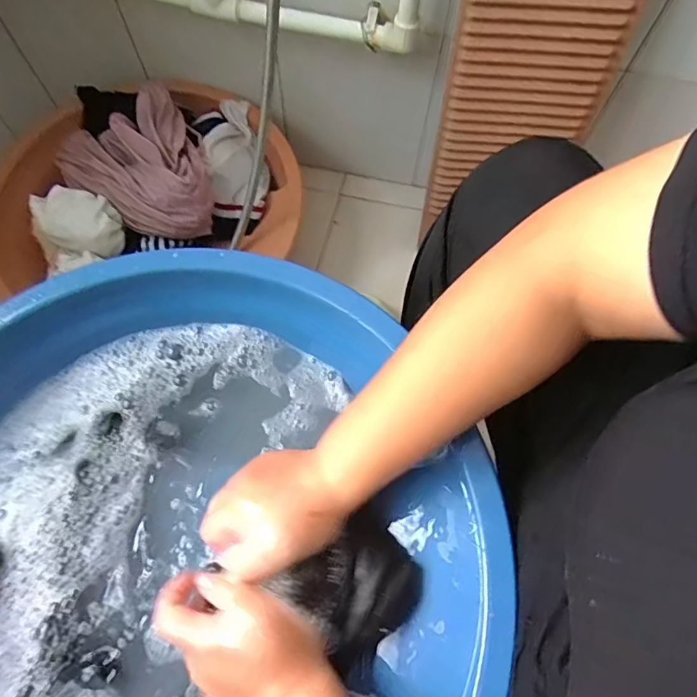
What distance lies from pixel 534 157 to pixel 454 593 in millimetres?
355

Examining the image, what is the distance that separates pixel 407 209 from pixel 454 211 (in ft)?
1.715

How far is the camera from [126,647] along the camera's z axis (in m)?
0.389

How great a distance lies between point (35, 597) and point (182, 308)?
261 millimetres

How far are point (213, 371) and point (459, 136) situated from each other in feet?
1.568

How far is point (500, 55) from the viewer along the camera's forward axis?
23.72 inches

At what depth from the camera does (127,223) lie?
2.469 feet

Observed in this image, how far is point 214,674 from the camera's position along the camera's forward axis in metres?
0.310

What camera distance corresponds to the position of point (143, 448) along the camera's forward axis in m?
0.442

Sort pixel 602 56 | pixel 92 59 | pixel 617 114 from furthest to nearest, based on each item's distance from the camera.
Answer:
pixel 92 59, pixel 617 114, pixel 602 56

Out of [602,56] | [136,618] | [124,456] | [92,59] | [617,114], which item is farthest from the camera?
[92,59]

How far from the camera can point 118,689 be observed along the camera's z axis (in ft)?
1.248

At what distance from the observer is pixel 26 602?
1.301 ft

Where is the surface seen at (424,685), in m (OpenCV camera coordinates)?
(0.050, 0.222, 0.332)

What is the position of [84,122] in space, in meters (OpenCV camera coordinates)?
(-0.450, -0.386, 0.861)

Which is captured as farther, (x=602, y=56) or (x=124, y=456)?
(x=602, y=56)

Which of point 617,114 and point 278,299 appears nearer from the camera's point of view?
point 278,299

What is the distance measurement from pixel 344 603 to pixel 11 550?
0.919 feet

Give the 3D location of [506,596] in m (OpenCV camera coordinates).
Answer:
(0.105, 0.165, 0.335)

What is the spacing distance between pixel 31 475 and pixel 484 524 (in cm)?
37.7

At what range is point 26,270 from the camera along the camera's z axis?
80.0 cm

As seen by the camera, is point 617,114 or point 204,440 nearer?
point 204,440

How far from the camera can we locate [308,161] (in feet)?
3.207
